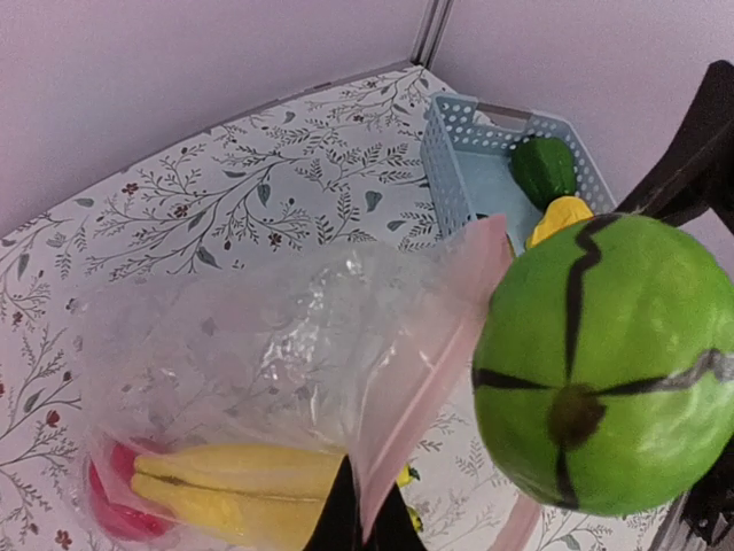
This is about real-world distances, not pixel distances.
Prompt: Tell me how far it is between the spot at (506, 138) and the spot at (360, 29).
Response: 10.5 inches

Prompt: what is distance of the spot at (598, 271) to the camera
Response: 2.7 inches

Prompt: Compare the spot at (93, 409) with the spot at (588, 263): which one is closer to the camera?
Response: the spot at (588, 263)

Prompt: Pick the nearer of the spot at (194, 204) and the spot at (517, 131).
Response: the spot at (194, 204)

